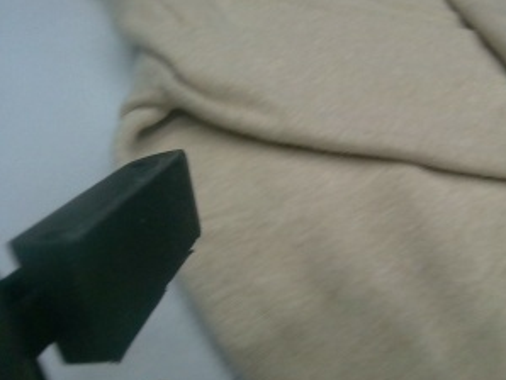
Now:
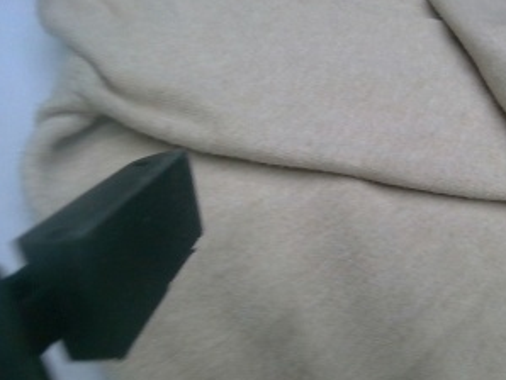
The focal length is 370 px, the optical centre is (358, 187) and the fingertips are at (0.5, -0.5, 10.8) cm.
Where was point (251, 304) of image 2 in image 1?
[331, 268]
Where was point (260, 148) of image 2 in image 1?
[322, 137]
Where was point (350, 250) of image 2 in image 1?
[414, 224]
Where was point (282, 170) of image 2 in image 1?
[343, 156]
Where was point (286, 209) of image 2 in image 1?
[350, 190]
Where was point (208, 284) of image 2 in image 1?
[288, 252]
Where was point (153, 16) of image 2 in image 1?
[213, 25]
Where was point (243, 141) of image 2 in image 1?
[307, 131]
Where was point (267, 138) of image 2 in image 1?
[327, 128]
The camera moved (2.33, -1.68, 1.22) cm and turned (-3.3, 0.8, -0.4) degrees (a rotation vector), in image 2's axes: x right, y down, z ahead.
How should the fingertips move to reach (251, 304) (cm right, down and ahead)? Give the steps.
Match in image 1: (331, 268)
Lens distortion: small
Without the rotation = (331, 268) rotated by (3.3, -0.8, 0.4) degrees = (326, 246)
Shift in x = 326 - 251 = 75 px
Pixels from centre = 326 - 358 = -32 px
Depth = (focal length * move right - pixels from centre * move ahead) / shift = (370 * 2.33 - (-32) * 1.22) / 75 = (862.1 - (-39.04)) / 75 = 901.14 / 75 = 12.0 cm
Right of the camera = (x - centre x) * depth / focal length = (251 - 358) * 12.0 / 370 = -3.5 cm
Down from the camera = (y - centre y) * depth / focal length = (304 - 187) * 12.0 / 370 = 3.8 cm
From the fingertips = (right, down, depth) - fingertips = (-3.5, 3.8, 12.0) - (0.5, -0.5, 10.8) = (-4.0, 4.3, 1.2) cm
Would the fingertips close on that exact spot? no
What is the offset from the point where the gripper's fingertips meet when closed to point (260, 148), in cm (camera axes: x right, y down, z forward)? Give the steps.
Match in image 1: (322, 137)
Lens distortion: small
Without the rotation = (322, 137) rotated by (3.3, -0.8, 0.4) degrees = (317, 115)
Shift in x = 317 - 260 = 57 px
Pixels from centre = 317 - 358 = -41 px
Depth = (focal length * move right - pixels from centre * move ahead) / shift = (370 * 2.33 - (-41) * 1.22) / 57 = (862.1 - (-50.02)) / 57 = 912.12 / 57 = 16.0 cm
Right of the camera = (x - centre x) * depth / focal length = (260 - 358) * 16.0 / 370 = -4.2 cm
Down from the camera = (y - centre y) * depth / focal length = (148 - 187) * 16.0 / 370 = -1.7 cm
From the fingertips = (right, down, depth) - fingertips = (-4.2, -1.7, 16.0) - (0.5, -0.5, 10.8) = (-4.7, -1.2, 5.2) cm
Would the fingertips close on that exact spot? no
